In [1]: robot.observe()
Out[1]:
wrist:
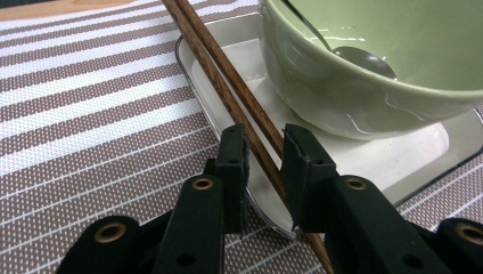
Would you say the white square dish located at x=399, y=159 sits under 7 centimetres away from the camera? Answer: Nope.
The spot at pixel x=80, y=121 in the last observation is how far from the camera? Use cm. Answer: The spot at pixel x=80, y=121 in the last observation sits about 13.9 centimetres away.
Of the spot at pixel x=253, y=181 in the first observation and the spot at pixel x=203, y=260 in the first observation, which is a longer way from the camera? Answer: I think the spot at pixel x=253, y=181 in the first observation.
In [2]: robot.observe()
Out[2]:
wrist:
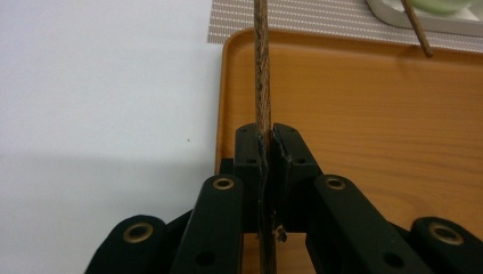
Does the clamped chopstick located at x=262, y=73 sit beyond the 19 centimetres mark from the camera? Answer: Nope.
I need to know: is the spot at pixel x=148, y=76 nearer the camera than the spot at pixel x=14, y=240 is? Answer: Nope.
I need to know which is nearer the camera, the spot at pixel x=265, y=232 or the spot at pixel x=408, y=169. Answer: It's the spot at pixel x=265, y=232.
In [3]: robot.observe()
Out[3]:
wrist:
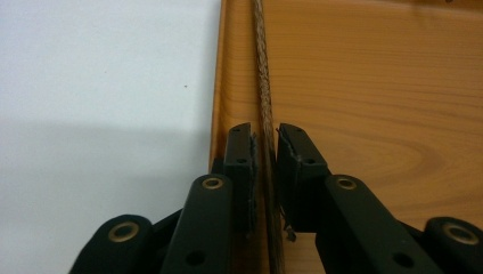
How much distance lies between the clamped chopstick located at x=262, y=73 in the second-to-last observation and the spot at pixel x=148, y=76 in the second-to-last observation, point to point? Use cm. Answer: Looks like 10.1 centimetres.
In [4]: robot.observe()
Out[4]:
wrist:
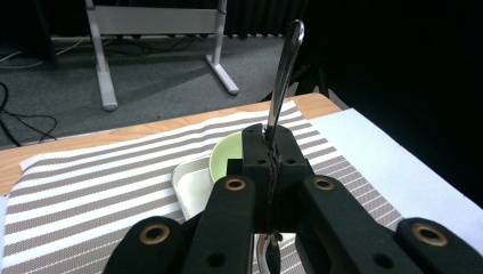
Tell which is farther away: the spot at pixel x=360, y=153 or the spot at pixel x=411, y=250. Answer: I'd go with the spot at pixel x=360, y=153.
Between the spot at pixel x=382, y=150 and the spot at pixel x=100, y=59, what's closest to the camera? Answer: The closer one is the spot at pixel x=382, y=150.
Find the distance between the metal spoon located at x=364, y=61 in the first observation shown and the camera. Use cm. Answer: Approximately 16.2 centimetres.
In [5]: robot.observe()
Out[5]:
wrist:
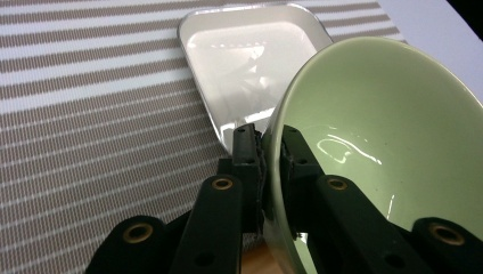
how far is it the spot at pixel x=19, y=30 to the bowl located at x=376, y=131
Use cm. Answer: Around 26.8 centimetres.
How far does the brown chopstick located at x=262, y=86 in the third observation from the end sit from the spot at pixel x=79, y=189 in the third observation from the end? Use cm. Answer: Roughly 10.0 centimetres.
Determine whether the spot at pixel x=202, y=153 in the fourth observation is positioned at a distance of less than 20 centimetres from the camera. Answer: Nope.
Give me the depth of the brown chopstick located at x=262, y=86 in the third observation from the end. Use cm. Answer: About 13.5 centimetres.
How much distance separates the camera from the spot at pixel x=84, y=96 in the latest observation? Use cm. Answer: Its depth is about 18.5 centimetres.
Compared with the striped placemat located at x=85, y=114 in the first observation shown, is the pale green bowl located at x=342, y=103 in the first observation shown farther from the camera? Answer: Nope.
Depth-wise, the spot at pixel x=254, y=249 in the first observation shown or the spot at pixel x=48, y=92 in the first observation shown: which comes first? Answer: The spot at pixel x=254, y=249 in the first observation shown is nearer the lens.
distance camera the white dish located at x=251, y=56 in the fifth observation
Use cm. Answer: The depth is 23.9 centimetres.
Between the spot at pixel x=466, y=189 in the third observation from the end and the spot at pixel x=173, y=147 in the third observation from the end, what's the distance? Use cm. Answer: Just about 14.9 centimetres.
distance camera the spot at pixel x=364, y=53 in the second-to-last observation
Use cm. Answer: About 115.0 centimetres from the camera.
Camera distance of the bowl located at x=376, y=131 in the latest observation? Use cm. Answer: Maybe 13.6 centimetres.
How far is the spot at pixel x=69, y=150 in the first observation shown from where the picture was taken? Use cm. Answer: Around 12.9 centimetres.
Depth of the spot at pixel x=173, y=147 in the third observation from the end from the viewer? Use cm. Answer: It's roughly 12.0 centimetres from the lens.
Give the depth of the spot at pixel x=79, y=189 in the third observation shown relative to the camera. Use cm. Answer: 10.5 centimetres.
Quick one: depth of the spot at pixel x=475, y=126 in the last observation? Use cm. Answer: Close to 10.4 centimetres.
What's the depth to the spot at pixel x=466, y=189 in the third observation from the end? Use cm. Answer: It's 12.5 centimetres away.
